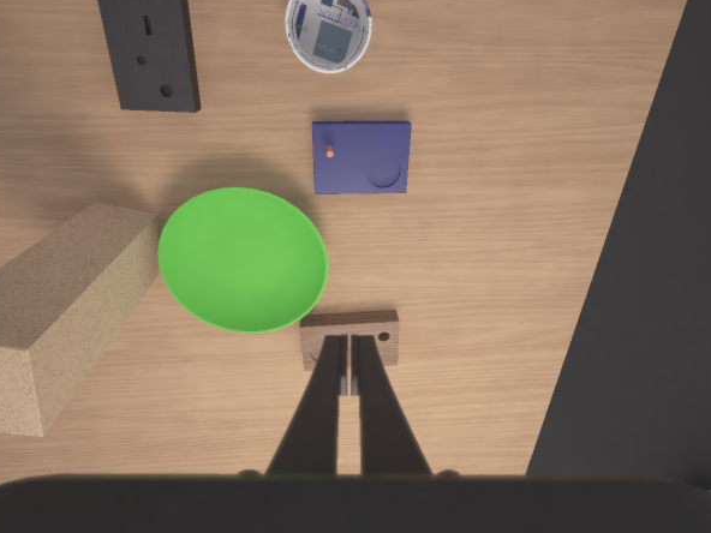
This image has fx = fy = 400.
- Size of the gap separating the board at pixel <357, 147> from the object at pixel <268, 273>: 2 cm
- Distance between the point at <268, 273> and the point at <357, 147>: 17 cm
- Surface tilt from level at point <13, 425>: 0 deg
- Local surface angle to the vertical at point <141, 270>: 0 deg
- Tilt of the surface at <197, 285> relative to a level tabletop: 40 deg
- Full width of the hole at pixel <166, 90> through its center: 1 cm
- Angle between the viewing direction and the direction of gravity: 29 deg
